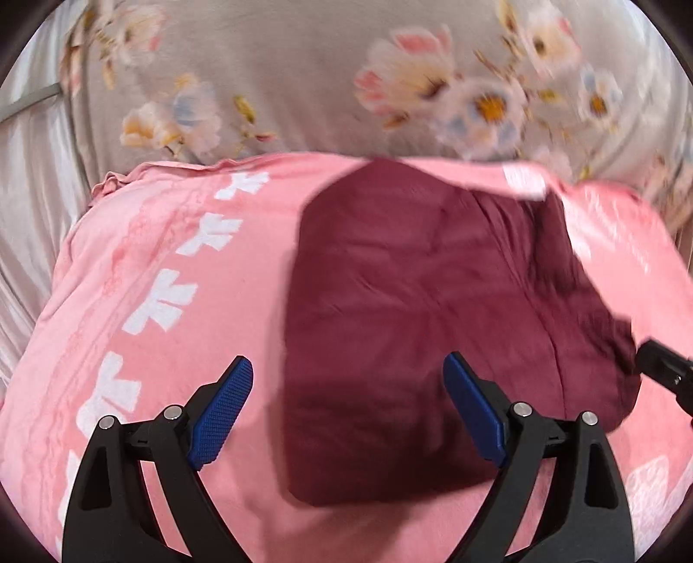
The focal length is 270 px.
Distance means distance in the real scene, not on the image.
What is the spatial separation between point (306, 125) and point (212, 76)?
22.0 centimetres

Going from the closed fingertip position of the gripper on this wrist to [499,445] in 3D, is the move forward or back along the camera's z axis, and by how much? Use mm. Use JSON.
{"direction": "back", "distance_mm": 64}

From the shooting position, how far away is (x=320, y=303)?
6.67 inches

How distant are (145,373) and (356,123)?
1.684ft

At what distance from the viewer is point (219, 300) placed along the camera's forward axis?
289 millimetres

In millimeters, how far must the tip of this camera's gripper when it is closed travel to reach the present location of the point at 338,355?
18

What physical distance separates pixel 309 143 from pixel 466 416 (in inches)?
20.92

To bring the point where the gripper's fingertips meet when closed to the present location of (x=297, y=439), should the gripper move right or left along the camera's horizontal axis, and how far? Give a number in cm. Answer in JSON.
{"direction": "left", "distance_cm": 2.9}

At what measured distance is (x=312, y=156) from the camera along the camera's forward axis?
49.8 centimetres

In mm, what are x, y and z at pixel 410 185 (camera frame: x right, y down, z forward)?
(58, -87, 227)

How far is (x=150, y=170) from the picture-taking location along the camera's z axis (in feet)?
1.551

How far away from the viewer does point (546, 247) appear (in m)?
0.171

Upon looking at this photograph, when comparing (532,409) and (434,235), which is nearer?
(532,409)

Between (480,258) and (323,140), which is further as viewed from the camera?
(323,140)

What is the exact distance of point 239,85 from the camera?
0.364 meters

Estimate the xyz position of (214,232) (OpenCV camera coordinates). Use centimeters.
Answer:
(-21.4, -7.7, 38.7)

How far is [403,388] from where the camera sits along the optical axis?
12.8cm

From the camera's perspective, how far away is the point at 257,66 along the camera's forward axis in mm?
335

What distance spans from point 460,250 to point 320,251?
0.104 m

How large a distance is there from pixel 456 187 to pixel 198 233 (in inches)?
15.20

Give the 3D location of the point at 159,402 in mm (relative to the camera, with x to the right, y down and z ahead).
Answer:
(-181, 118, 190)

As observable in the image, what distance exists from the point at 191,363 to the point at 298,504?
6.66 inches

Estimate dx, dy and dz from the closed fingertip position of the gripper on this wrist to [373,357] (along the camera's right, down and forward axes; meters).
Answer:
(0.015, 0.007, 0.010)

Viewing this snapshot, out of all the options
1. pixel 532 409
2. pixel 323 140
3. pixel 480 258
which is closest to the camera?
pixel 532 409

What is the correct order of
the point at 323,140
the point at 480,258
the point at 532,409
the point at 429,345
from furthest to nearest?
the point at 323,140
the point at 480,258
the point at 429,345
the point at 532,409

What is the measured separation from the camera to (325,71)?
0.349 metres
